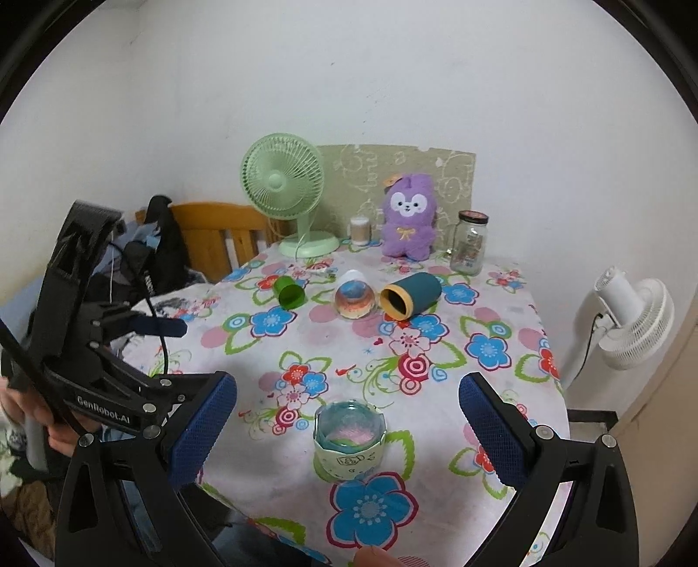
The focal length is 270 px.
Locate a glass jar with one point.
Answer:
[470, 242]

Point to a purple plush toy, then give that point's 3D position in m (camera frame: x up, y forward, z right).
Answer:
(408, 216), at (0.199, 0.626, 0.150)

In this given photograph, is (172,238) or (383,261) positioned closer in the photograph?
(383,261)

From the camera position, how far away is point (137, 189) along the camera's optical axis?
3.455 ft

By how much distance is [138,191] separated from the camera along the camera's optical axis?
1057mm

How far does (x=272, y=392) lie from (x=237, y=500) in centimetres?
15.5

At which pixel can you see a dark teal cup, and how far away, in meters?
(410, 297), 0.430 meters

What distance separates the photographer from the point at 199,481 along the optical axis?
0.212m

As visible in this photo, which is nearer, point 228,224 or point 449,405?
point 449,405

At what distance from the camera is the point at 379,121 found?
1.988 ft

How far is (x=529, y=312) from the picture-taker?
45.5 centimetres

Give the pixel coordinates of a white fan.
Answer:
[633, 323]

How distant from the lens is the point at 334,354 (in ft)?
1.284

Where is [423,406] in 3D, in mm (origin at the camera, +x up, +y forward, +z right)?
(-135, 303, 94)

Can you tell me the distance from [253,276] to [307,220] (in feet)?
0.728

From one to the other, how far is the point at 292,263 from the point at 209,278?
0.643 metres

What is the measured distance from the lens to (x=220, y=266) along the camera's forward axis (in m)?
1.039

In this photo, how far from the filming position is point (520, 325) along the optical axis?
1.390 ft

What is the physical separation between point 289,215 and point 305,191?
7.6 cm

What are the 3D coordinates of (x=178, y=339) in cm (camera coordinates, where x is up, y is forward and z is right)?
(-7.7, 42.0, -31.0)

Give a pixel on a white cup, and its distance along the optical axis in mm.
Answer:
(354, 299), 517 mm

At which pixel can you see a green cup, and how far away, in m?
(289,292), 0.494 m

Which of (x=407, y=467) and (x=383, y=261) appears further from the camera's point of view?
(x=383, y=261)
